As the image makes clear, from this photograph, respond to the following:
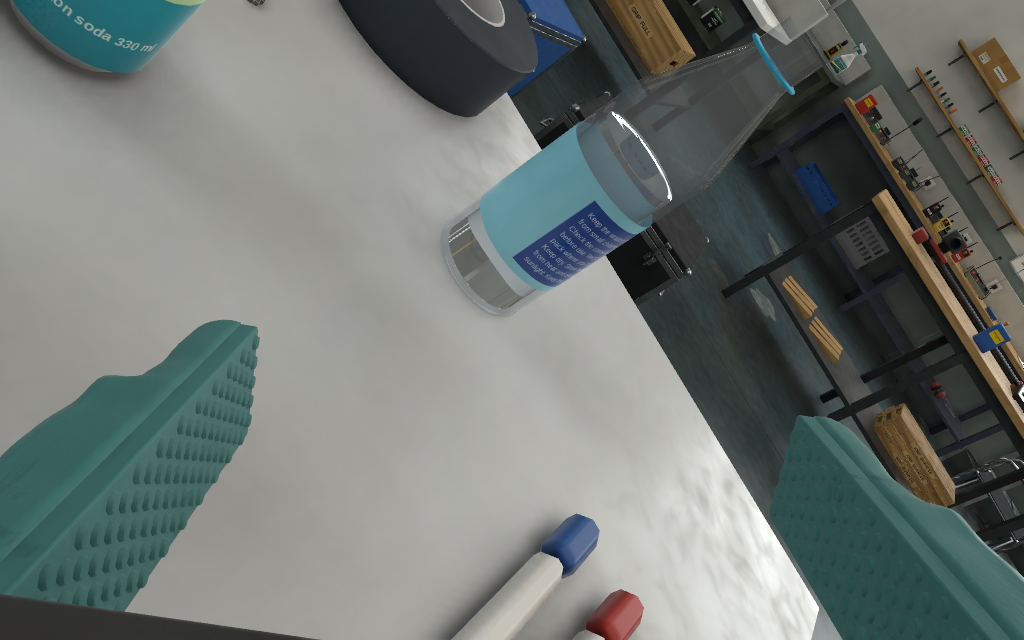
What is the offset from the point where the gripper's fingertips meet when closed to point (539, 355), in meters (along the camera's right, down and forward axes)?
(0.013, -0.002, 0.314)

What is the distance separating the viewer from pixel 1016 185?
6863mm

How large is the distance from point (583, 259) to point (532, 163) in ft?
0.18

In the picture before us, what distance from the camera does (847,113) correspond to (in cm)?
661.8

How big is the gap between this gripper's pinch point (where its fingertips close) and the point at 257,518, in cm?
14.1

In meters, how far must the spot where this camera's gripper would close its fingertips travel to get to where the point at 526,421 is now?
0.27

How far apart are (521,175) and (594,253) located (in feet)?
0.17

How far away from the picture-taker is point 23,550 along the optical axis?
0.310 ft

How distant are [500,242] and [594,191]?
2.19 inches

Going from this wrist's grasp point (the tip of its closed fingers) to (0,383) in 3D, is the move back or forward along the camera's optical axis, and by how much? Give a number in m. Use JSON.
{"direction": "forward", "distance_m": 0.059}

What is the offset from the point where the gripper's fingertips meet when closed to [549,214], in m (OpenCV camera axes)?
(0.016, -0.073, 0.247)

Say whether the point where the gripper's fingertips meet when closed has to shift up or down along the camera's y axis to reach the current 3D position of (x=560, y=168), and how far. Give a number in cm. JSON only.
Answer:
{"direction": "up", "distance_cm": 9.4}

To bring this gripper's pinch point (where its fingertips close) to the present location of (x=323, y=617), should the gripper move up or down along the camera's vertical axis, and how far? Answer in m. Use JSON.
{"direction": "down", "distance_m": 0.075}

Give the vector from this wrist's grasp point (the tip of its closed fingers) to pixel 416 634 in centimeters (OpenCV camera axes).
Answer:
(-3.6, 9.1, 13.4)

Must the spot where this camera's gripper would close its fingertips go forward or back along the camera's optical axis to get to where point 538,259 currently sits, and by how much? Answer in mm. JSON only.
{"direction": "forward", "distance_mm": 259}

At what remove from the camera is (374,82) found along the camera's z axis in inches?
20.07

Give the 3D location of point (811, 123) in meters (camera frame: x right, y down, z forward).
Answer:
(2.496, -1.638, 7.411)

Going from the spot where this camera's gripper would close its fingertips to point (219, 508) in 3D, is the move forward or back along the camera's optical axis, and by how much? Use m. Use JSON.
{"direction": "forward", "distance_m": 0.095}

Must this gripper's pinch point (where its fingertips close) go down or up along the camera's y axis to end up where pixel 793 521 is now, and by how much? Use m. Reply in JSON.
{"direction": "down", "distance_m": 0.019}

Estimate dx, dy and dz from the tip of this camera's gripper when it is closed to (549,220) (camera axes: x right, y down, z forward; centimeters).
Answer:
(1.6, -7.0, 24.8)
